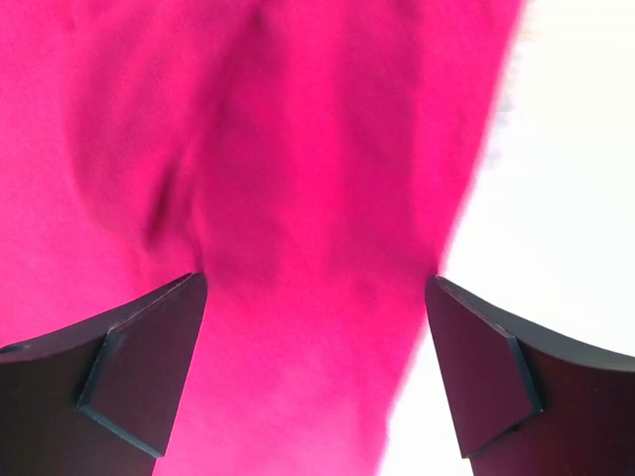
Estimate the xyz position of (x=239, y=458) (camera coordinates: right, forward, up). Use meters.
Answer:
(-0.041, 0.199, -0.114)

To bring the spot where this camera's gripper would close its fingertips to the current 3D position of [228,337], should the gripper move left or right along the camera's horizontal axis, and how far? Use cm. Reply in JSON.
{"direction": "left", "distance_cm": 3.6}

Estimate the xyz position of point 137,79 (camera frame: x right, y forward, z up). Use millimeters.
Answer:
(-56, 118, 49)

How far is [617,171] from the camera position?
0.485 ft

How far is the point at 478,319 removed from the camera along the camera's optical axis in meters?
0.101

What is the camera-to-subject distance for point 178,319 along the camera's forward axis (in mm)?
124

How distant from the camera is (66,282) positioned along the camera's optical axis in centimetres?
14.9

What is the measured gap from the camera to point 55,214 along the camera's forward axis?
0.138 m

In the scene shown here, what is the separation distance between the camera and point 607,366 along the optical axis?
0.204 feet

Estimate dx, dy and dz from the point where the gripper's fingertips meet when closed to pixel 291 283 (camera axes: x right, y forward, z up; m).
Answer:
(-0.008, 0.005, 0.000)

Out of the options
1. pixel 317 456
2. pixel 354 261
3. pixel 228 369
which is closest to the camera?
pixel 354 261

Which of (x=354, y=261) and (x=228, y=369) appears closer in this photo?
(x=354, y=261)

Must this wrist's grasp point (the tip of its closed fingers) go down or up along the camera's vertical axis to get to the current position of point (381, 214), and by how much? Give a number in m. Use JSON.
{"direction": "up", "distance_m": 0.026}

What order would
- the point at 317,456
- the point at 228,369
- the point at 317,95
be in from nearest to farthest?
the point at 317,95
the point at 228,369
the point at 317,456

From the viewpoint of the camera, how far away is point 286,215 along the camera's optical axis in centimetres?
14.2

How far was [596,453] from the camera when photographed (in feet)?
0.205

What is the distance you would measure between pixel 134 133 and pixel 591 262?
18.5 cm

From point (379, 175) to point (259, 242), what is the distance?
0.050 m

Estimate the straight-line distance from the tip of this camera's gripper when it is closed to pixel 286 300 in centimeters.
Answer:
1.5

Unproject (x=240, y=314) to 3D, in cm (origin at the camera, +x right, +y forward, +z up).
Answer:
(-3.2, 16.0, -3.2)

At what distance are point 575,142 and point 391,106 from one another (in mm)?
73

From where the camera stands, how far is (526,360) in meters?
0.078

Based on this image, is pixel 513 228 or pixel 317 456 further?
pixel 317 456

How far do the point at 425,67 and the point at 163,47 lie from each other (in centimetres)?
8.1

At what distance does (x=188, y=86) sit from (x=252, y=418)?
0.488ft

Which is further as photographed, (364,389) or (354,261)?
(364,389)
